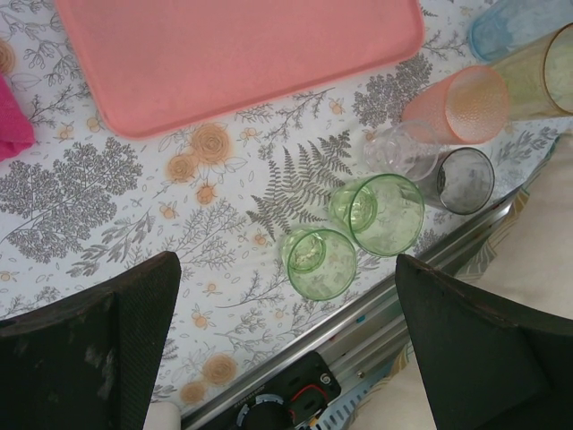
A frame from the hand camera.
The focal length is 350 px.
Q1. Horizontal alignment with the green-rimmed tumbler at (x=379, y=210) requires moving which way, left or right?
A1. right

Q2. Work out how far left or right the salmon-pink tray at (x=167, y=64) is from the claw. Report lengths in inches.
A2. left by 5.0

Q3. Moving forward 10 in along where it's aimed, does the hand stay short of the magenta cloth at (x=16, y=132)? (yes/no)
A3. No

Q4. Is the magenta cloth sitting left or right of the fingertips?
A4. left

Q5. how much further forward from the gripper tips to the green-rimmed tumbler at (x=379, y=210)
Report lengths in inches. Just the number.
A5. 6.9

